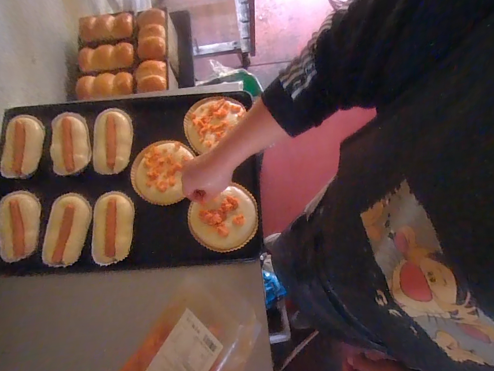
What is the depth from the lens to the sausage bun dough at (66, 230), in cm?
57.6
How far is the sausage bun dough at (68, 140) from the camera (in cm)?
62.3
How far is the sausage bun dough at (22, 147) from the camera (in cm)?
63.0
